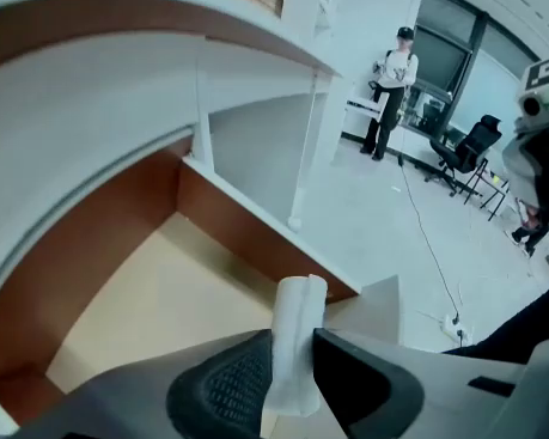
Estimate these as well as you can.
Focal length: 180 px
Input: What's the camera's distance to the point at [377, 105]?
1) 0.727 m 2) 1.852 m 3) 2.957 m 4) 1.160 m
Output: 4
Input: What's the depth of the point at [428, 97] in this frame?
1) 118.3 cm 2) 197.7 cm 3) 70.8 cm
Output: 2
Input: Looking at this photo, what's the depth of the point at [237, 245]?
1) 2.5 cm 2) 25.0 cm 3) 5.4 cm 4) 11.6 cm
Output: 2
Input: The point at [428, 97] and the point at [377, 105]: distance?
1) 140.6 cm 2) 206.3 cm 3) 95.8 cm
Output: 2
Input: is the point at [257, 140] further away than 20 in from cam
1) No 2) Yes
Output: 2
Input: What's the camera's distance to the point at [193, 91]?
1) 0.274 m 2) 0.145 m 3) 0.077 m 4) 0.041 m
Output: 2
